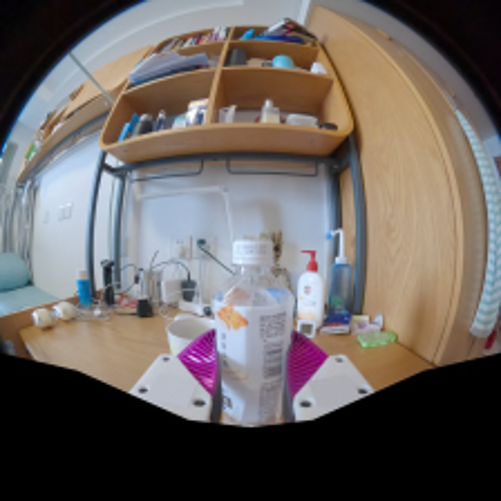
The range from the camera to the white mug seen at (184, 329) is 28.9 centimetres.
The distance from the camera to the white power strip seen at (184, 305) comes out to 56.9 centimetres.
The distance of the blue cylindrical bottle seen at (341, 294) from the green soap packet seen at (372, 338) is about 21.6 centimetres.
